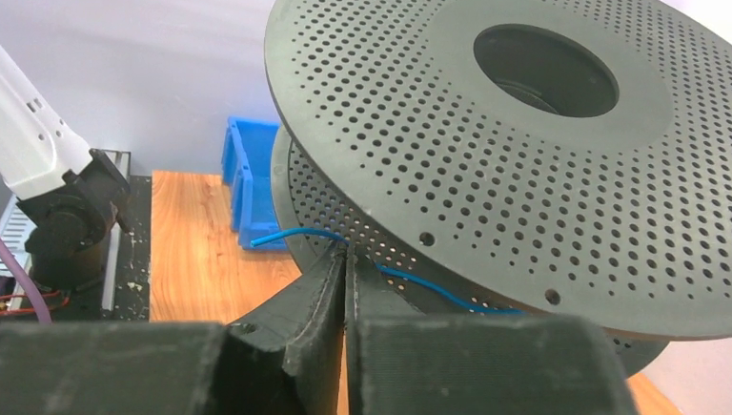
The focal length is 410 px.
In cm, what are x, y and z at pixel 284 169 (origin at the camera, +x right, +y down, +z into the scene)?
(-3.5, -1.6, 17.5)

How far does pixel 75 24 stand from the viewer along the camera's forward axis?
56.9 cm

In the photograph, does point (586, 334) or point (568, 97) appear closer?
point (586, 334)

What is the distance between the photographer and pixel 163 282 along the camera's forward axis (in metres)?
0.505

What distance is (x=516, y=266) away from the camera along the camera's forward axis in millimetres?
94

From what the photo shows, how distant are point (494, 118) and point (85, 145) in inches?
16.52

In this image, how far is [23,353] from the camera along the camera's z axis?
3.2cm

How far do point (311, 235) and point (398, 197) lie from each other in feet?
0.212

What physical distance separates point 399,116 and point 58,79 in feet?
2.288

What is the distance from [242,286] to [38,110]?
294 mm

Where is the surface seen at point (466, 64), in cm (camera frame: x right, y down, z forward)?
(3.4, -4.8, 13.6)

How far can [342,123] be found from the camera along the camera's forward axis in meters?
0.110

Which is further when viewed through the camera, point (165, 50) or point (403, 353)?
point (165, 50)

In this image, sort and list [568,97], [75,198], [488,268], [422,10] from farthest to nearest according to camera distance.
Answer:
[75,198], [568,97], [422,10], [488,268]

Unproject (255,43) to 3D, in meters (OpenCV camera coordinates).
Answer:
(-0.181, -0.270, 0.668)

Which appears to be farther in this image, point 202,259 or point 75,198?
point 202,259

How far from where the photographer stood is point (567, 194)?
0.358ft

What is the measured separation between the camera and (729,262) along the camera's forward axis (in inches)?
4.12

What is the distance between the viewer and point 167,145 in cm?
72.0

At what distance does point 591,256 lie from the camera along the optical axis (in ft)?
0.326

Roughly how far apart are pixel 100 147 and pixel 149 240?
0.242 m

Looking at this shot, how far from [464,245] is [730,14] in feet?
2.391

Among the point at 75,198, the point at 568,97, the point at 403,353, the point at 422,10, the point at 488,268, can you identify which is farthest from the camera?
the point at 75,198
